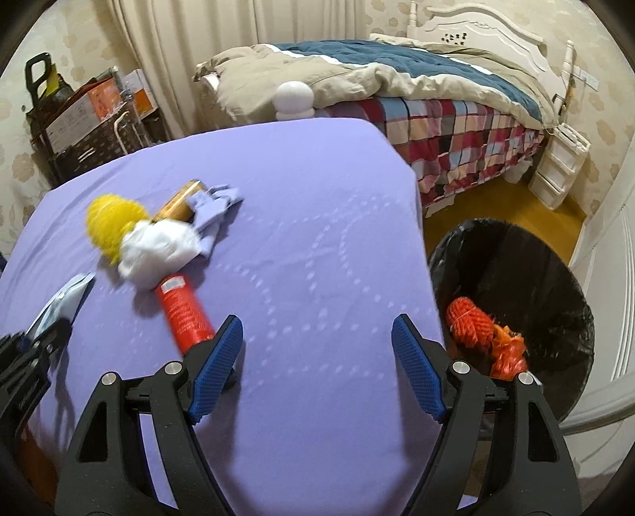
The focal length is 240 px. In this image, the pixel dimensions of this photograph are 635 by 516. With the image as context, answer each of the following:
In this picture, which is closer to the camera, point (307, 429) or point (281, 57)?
point (307, 429)

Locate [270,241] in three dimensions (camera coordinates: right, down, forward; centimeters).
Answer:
(-3.2, -1.0, 16.1)

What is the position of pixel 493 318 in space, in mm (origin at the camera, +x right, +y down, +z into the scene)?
(266, 95, 295)

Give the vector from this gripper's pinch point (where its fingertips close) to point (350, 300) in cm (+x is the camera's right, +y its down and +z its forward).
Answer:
(1.7, -1.3, 0.2)

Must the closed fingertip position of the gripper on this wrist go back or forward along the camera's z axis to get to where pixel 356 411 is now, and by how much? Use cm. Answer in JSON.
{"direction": "back", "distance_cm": 3.4}

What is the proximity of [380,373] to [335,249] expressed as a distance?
79 mm

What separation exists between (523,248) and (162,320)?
1.345ft

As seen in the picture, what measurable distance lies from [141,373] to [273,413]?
8.6cm

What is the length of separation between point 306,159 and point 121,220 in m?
0.17

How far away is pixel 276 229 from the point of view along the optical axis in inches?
6.58

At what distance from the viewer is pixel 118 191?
0.23 meters

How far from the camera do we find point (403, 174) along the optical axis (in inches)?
8.28

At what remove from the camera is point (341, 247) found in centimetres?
15.4

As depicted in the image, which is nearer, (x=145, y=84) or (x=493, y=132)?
(x=493, y=132)

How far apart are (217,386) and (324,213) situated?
132 millimetres

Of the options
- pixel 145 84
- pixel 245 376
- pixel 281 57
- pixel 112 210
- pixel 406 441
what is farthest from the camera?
pixel 145 84

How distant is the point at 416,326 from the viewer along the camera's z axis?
119 millimetres

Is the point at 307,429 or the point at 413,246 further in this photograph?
the point at 413,246

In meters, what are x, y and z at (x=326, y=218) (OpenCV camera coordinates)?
(0.006, -0.026, 0.170)

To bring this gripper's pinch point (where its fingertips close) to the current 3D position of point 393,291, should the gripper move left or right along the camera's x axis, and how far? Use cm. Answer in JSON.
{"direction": "right", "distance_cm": 4.1}

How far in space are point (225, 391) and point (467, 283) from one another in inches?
13.33

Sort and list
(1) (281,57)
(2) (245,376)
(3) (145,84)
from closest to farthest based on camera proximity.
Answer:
(2) (245,376)
(1) (281,57)
(3) (145,84)

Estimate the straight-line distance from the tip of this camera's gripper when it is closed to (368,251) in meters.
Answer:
0.05

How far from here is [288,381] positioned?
0.11 m

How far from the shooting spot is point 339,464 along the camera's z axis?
8.0 centimetres

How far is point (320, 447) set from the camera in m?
0.09

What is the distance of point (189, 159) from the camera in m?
0.25
